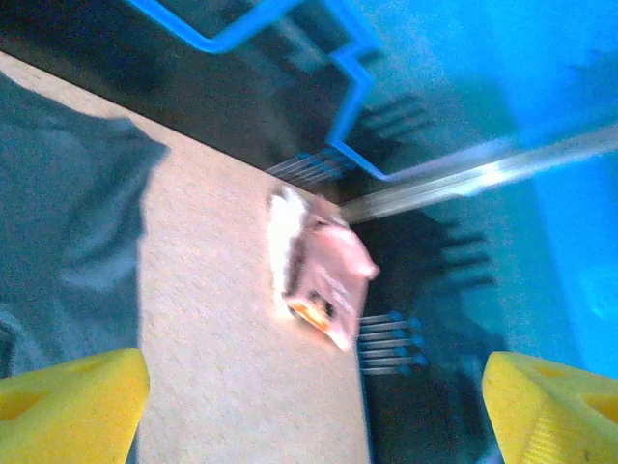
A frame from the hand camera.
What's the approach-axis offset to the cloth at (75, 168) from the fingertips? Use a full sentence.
Moving straight along its axis, the tool tip reaches the level of the cloth at (75, 168) after 307 millimeters.
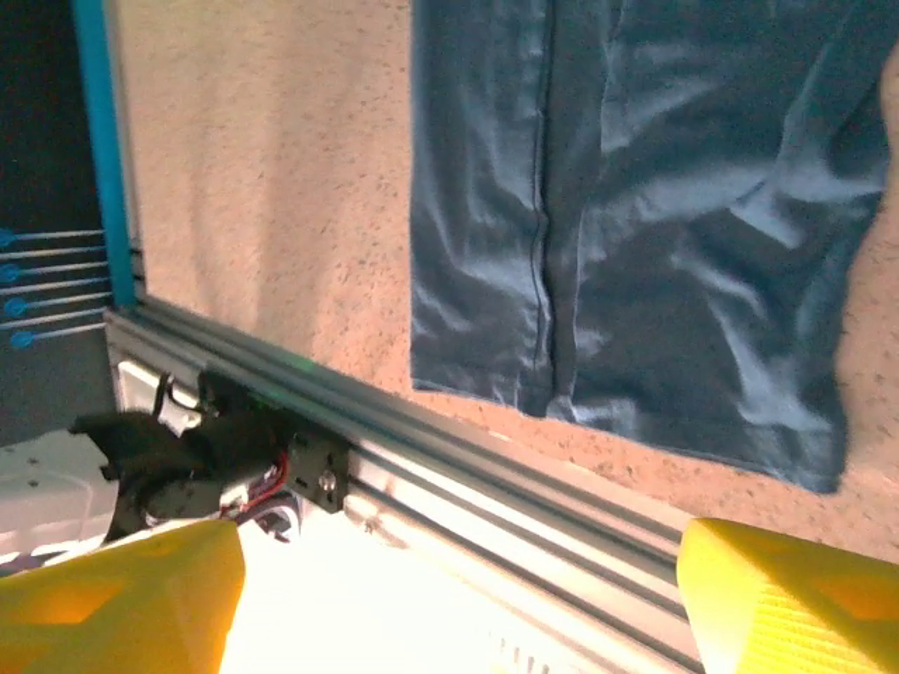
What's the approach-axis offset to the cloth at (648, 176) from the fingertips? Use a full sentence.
Moving straight along its axis, the tool tip reaches the level of the cloth at (648, 176) after 190 millimeters.
